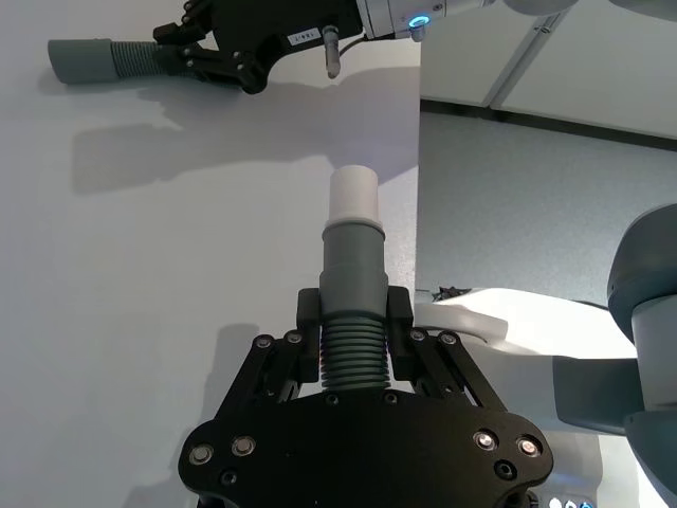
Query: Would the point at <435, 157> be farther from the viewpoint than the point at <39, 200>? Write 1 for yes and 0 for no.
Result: 1
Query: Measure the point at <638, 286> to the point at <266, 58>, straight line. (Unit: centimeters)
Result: 42.6
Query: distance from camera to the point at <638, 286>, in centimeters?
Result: 43.0
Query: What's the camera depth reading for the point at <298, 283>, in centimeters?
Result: 27.8
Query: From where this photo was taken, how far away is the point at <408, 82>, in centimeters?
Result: 35.4
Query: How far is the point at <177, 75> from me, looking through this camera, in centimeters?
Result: 32.1
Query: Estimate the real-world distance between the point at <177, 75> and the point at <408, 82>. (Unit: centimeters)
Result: 18.9
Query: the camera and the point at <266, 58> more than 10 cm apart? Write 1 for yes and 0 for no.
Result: 1
